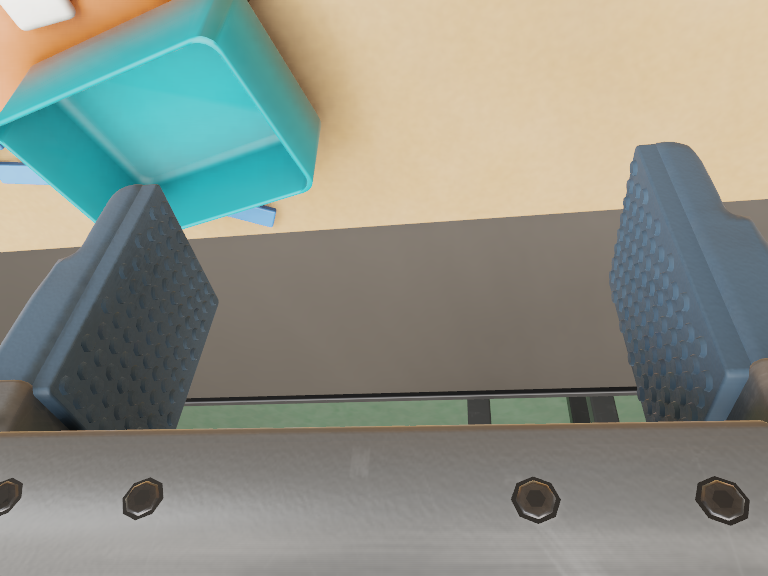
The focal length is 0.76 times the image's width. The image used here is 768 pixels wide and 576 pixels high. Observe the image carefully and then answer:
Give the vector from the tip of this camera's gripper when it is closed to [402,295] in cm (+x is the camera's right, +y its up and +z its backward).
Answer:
(1.3, -1.8, -35.4)

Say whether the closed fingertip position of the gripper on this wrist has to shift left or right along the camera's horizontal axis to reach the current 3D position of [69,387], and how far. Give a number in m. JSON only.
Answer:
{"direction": "left", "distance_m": 0.052}

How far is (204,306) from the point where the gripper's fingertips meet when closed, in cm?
4.9

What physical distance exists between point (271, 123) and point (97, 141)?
144mm

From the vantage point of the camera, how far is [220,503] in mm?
65

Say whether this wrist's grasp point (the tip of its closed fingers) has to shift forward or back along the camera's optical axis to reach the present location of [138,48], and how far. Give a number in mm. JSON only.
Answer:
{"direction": "forward", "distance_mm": 142}

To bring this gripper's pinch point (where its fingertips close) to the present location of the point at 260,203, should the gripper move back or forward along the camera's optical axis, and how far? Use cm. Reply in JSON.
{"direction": "forward", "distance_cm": 20.5}

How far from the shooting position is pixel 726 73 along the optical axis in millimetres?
320

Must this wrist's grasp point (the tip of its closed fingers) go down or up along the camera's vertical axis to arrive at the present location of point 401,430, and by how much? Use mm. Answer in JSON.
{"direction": "down", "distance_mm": 28}

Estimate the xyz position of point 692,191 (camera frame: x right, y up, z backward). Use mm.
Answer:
(51, 16, -98)

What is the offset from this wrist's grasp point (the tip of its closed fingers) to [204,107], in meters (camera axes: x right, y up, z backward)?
(-0.108, 0.094, -0.216)

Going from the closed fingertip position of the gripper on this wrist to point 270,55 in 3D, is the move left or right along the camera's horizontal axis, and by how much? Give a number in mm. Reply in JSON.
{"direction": "left", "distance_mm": 61}

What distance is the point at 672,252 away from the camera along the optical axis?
3.66 inches

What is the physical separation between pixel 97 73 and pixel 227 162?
0.347ft

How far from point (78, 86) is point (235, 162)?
0.351 ft

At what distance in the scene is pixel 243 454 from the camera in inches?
2.70

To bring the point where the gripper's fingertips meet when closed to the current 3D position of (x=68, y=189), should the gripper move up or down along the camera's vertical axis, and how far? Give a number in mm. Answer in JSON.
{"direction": "up", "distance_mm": 45}

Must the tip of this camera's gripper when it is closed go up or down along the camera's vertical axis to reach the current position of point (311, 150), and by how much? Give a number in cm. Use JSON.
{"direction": "up", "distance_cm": 6.4}

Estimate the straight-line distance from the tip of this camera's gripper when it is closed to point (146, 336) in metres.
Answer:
0.056

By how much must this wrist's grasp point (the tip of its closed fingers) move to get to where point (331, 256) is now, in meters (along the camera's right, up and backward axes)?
(-0.043, 0.013, -0.326)
